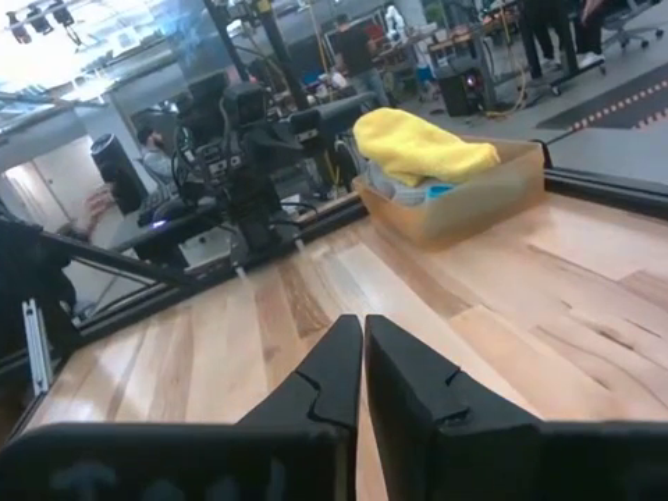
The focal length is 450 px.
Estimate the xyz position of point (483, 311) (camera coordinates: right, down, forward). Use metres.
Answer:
(0.134, 0.055, 0.411)

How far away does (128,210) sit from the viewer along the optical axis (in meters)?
1.658

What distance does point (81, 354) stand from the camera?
702mm

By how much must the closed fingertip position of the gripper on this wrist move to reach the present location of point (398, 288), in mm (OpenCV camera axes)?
(65, 23, 397)

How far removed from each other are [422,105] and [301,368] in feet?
16.560

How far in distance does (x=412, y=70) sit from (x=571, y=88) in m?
1.520

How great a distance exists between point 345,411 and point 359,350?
23mm

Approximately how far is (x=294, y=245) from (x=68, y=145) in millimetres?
4224

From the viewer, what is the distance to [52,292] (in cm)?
69.4

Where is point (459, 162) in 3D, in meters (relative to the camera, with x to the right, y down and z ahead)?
(0.154, -0.109, 0.563)

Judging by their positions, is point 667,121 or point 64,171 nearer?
point 667,121

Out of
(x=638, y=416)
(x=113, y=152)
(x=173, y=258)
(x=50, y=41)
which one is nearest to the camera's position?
(x=638, y=416)

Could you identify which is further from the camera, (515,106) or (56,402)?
(515,106)

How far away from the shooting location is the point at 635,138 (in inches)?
118.43

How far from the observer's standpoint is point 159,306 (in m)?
0.740

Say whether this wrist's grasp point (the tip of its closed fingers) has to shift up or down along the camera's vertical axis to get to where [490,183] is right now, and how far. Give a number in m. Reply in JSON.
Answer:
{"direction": "up", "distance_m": 0.098}

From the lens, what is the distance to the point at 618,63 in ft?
14.758

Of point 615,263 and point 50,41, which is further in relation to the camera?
point 50,41

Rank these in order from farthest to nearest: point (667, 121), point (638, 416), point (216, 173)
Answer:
point (667, 121) > point (216, 173) > point (638, 416)

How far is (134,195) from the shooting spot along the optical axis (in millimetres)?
1648

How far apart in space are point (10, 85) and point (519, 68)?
4.840m

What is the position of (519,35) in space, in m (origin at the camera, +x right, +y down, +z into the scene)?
(1.832, -2.123, 4.517)

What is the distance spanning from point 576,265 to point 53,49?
189.03 inches

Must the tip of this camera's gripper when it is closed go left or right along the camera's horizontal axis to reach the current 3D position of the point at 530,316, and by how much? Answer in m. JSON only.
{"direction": "right", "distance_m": 0.156}

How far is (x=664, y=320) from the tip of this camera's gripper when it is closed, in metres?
0.309

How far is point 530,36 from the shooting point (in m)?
4.499

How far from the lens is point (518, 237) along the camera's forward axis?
0.507 metres
